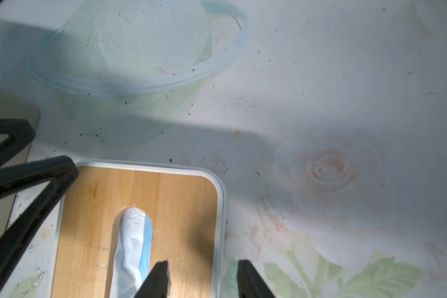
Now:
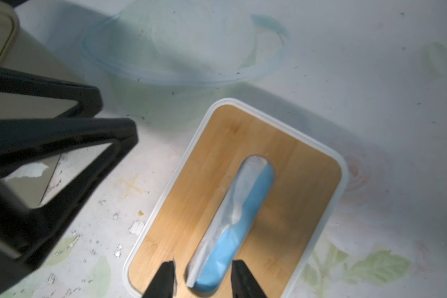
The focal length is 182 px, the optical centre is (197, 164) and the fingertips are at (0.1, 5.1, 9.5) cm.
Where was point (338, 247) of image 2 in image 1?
[329, 259]
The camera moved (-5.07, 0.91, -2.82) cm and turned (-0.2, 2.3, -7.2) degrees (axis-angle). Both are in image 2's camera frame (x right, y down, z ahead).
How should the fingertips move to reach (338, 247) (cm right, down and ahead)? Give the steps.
Same point in image 1: (329, 259)
Lens distortion: small
Corrected for the turn = (329, 259) rotated by (0.2, -2.3, 7.2) degrees = (306, 271)
Shift in x = 306 − 338 = -32 px
Pixels from centre = 306 − 197 = 109 px
Depth = (focal length × move right − pixels from centre × move ahead) / shift = (182 × (-5.07) − 109 × (-2.82)) / (-32) = (-922.74 − (-307.38)) / (-32) = -615.36 / (-32) = 19.2 cm
Right of the camera ≈ 15.0 cm
Down from the camera ≈ 8.2 cm
Offset = (right, down, depth) − fingertips = (15.0, 8.2, 19.2) − (0.1, 5.1, 9.5) = (14.9, 3.1, 9.7) cm
Between the fingers? no
